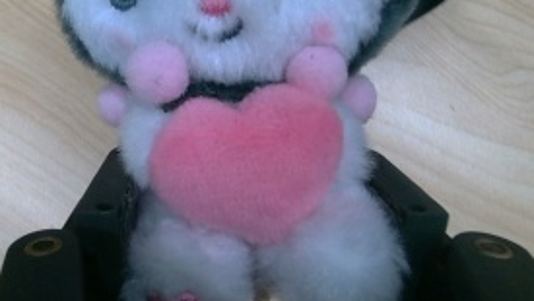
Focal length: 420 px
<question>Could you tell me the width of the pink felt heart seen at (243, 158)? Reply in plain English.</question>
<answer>Width-wise, the pink felt heart seen at (243, 158) comes in at 2.5 centimeters.</answer>
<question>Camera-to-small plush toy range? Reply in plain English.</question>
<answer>From the lens, the small plush toy is about 5.8 centimeters away.</answer>
